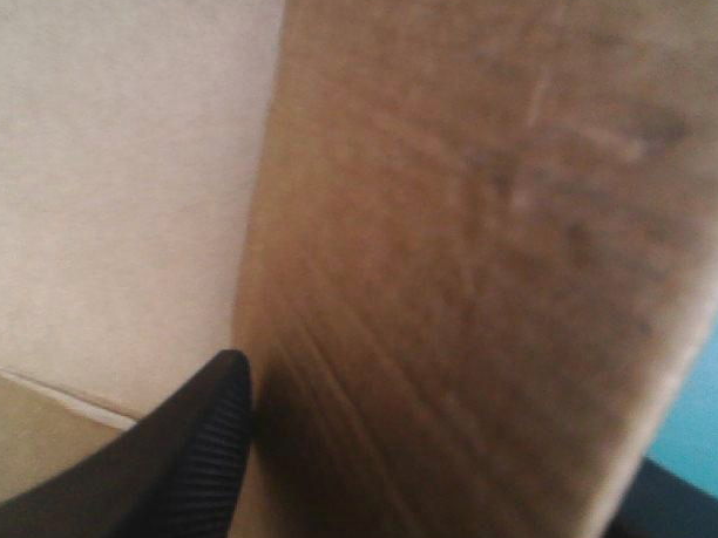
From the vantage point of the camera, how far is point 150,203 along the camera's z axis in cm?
17.3

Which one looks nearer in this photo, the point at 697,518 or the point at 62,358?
the point at 697,518

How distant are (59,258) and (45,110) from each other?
0.046 meters

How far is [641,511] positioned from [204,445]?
0.202 feet

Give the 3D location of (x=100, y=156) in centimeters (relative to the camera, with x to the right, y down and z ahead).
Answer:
(-7.7, -3.3, 17.2)

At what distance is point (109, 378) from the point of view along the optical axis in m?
0.196

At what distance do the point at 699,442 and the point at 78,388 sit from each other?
19.2 cm

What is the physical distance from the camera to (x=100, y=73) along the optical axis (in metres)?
0.165

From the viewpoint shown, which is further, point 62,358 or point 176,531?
point 62,358

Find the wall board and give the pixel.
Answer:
(482, 244)

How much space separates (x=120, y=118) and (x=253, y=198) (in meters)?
0.047

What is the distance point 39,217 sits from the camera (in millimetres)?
182

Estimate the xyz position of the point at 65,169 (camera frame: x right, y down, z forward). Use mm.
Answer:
(-89, -30, 176)

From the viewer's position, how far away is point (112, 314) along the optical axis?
18.8 centimetres

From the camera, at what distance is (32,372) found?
20.1cm

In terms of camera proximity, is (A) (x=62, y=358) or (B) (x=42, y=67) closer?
(B) (x=42, y=67)

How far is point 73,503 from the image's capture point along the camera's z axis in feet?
0.225

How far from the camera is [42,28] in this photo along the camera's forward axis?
0.535 feet
